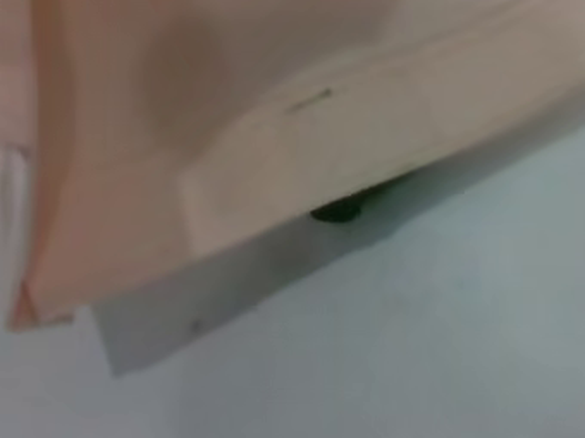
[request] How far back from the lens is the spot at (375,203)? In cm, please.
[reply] ~30.3 cm.
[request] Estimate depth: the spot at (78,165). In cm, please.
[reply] ~30.6 cm.
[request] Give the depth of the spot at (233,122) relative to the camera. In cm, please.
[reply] ~30.3 cm.
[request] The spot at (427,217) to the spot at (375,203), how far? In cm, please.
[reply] ~1.6 cm.
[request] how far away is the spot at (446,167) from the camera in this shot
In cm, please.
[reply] ~30.2 cm.
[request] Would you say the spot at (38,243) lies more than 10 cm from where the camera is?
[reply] Yes.
